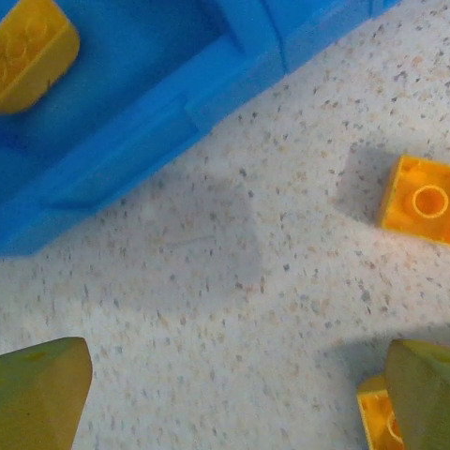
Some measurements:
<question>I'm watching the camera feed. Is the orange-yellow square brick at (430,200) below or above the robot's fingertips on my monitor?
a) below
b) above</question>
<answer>b</answer>
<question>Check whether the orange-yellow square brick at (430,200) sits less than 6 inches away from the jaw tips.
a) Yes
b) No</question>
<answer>a</answer>
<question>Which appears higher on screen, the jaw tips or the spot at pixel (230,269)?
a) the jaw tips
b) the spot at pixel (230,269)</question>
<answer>b</answer>
